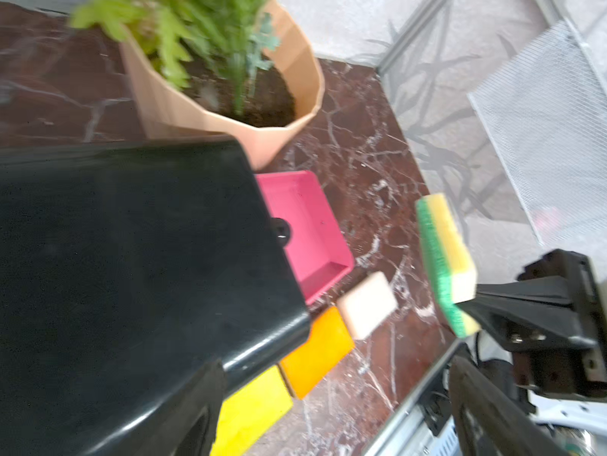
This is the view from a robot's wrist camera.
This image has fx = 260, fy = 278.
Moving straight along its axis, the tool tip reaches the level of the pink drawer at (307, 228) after 0.324 meters.
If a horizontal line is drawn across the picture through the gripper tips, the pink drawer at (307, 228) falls above it.
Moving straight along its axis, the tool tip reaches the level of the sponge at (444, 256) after 0.083 meters.
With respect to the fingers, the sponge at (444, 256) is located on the right.
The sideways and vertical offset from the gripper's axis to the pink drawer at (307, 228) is 0.047 meters to the left and 0.110 meters down.
